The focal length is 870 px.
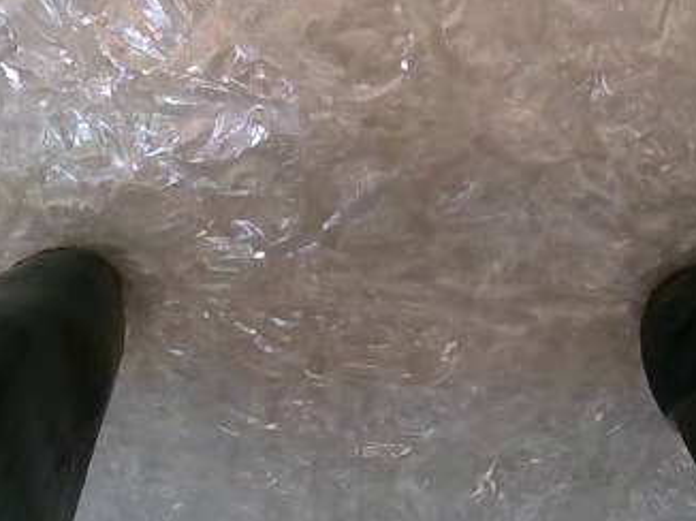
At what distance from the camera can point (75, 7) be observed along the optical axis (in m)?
0.085

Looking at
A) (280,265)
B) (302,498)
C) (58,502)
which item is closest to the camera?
(58,502)

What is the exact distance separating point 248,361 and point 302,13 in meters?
0.043

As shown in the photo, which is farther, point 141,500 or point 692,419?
point 141,500

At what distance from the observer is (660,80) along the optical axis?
85mm

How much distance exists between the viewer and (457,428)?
0.112m

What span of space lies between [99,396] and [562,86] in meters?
0.056

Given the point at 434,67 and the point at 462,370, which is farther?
the point at 462,370

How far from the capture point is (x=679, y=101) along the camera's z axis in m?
0.086

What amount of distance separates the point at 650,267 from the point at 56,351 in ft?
0.209

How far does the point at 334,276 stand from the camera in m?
0.098

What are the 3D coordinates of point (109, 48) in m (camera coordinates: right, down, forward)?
(-0.024, -0.021, 0.086)

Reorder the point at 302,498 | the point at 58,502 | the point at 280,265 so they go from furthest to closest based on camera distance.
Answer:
1. the point at 302,498
2. the point at 280,265
3. the point at 58,502

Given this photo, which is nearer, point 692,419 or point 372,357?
point 692,419

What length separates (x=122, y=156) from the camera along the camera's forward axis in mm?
91

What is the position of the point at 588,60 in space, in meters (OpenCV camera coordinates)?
(0.023, -0.019, 0.084)

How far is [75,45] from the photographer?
0.086m

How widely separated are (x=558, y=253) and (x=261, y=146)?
0.035 metres

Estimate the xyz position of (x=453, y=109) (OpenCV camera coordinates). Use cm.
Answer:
(1.1, -1.5, 8.7)

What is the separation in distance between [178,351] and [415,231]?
0.107 feet

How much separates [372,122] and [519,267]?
24 mm

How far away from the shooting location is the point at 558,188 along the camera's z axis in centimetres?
9.2

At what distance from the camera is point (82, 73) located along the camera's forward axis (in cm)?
8.7
